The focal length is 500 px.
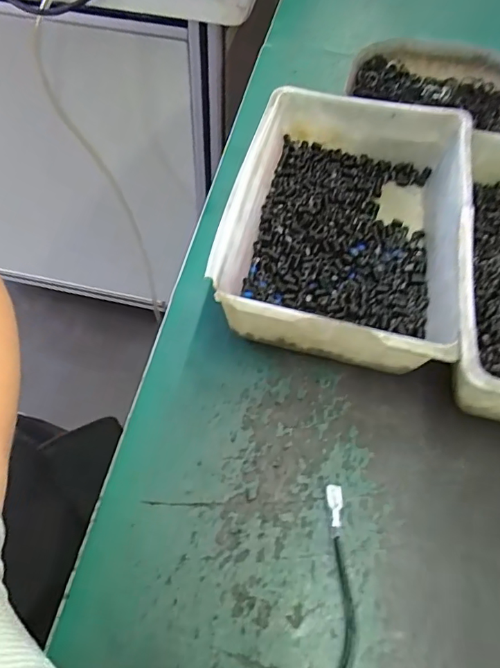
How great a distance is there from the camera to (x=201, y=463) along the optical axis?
0.265 meters

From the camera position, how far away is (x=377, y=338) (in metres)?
0.248

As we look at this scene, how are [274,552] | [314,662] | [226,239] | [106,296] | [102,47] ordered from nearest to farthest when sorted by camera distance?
1. [314,662]
2. [274,552]
3. [226,239]
4. [102,47]
5. [106,296]

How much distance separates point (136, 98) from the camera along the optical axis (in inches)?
25.96

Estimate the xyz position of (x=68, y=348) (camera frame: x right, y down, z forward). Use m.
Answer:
(-0.453, 0.037, 1.232)

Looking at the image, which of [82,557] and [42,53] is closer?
[82,557]

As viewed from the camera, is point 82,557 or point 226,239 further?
point 226,239

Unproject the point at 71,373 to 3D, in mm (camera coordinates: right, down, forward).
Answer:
(-448, 98, 1242)

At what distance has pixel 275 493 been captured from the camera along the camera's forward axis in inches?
10.13

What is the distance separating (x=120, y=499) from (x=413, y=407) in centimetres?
16.6

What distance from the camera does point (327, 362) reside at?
0.970 feet

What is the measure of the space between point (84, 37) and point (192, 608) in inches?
25.00

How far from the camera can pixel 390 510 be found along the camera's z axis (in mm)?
253

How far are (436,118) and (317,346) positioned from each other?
0.621 ft

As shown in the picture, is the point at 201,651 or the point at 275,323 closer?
the point at 201,651

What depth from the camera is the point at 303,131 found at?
1.216ft

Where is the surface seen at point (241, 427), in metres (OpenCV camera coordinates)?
(-0.005, 0.052, 0.275)

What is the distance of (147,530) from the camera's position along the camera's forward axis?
247 mm

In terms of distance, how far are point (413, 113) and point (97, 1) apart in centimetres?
40.4

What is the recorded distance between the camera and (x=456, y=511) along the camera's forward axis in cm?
25.3

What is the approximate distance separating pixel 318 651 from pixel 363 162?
0.311 meters

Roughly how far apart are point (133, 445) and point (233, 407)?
0.059m

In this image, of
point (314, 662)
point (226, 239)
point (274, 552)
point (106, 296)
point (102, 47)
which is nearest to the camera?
point (314, 662)
